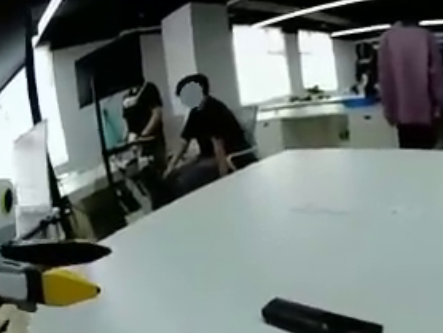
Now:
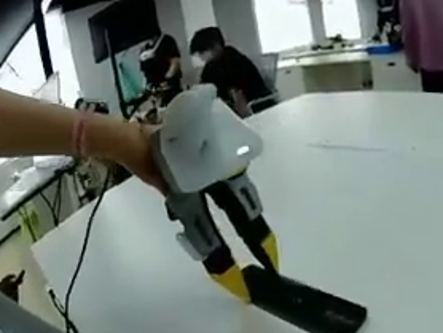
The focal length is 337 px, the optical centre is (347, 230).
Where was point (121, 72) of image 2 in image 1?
[105, 119]
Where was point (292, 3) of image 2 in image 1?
[271, 54]
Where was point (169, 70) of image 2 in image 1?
[150, 120]
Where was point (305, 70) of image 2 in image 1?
[283, 123]
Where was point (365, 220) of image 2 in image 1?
[351, 285]
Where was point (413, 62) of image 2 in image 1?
[390, 115]
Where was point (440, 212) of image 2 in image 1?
[423, 275]
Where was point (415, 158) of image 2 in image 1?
[396, 220]
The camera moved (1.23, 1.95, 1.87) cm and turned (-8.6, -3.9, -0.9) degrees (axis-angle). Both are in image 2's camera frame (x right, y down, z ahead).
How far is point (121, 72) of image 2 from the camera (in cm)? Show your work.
Match in image 1: (105, 119)
Lens distortion: too large to triangulate
Estimated depth ≈ 139.6 cm
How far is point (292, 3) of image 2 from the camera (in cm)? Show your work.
Match in image 1: (271, 54)
Lens distortion: too large to triangulate
Estimated depth ≈ 415.1 cm
